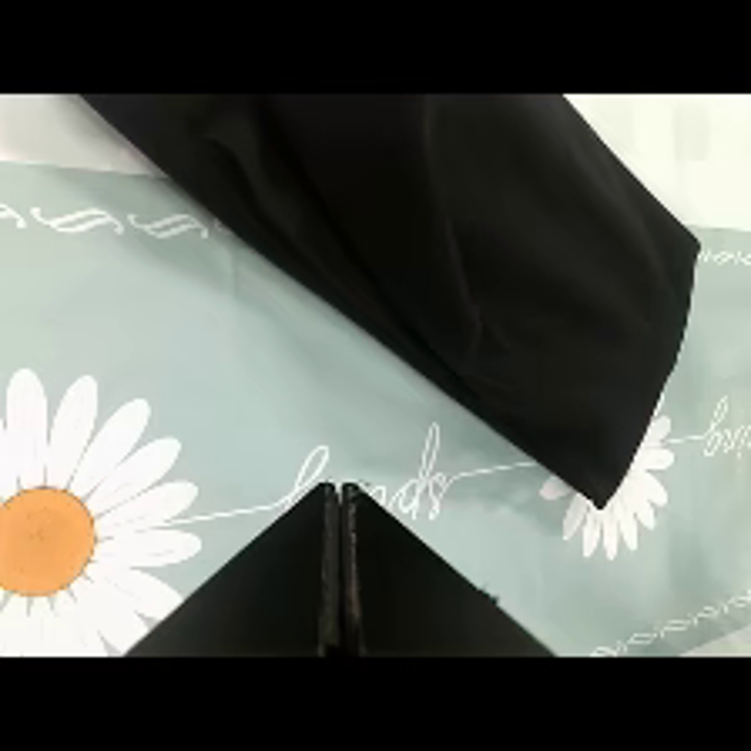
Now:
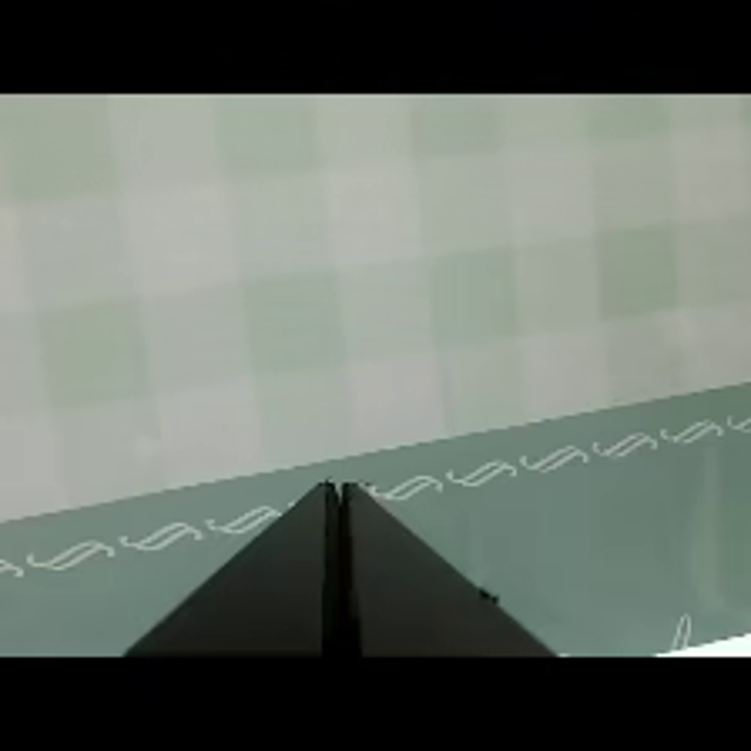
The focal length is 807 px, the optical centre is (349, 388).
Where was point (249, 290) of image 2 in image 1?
out of view
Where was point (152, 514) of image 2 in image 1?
out of view
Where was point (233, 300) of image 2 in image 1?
out of view
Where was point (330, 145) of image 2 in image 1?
out of view
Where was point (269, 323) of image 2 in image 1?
out of view
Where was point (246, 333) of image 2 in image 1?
out of view
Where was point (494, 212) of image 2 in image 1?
out of view
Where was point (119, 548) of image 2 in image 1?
out of view
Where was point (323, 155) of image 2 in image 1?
out of view
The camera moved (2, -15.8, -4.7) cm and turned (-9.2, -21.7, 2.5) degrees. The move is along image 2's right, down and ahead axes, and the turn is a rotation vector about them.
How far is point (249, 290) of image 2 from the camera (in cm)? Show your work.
Match in image 1: out of view, so can't triangulate
Estimated depth ≈ 32.6 cm
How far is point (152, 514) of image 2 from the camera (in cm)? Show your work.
Match in image 1: out of view, so can't triangulate
Estimated depth ≈ 32.9 cm
